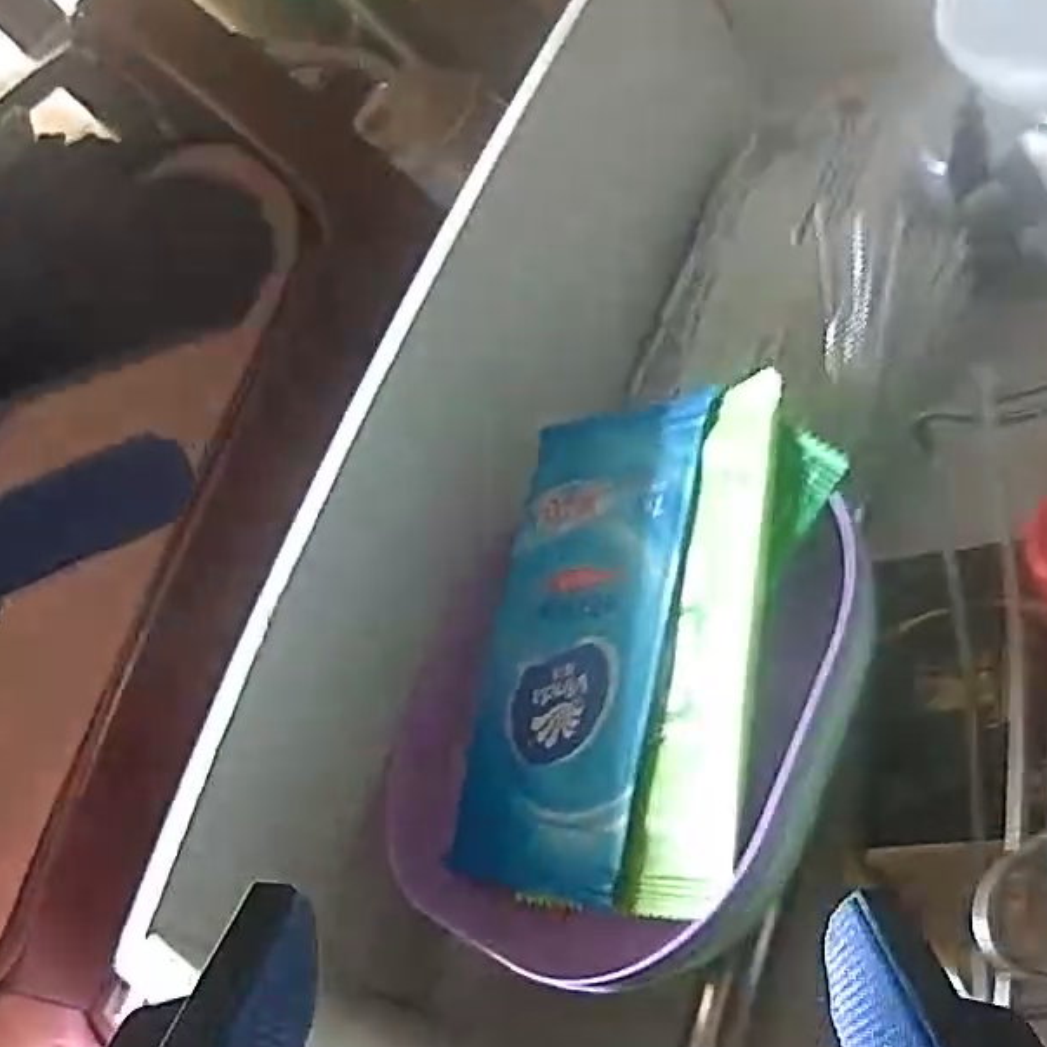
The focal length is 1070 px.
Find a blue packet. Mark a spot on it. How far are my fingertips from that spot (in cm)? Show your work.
Where the fingertips would meet: at (579, 914), depth: about 12.9 cm
Blue packet: at (570, 684), depth: about 25.9 cm
Ahead = object depth - fingertip depth = 25.9 - 12.9 = 13.0 cm
Right of the fingertips: about -0.1 cm
Down from the fingertips: about -2.1 cm
Distance = sqrt(ahead^2 + right^2 + down^2) = sqrt(13.0^2 + (-0.1)^2 + (-2.1)^2) = 13.2 cm
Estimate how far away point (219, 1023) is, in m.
0.087
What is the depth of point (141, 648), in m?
0.754
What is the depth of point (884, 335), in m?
0.253
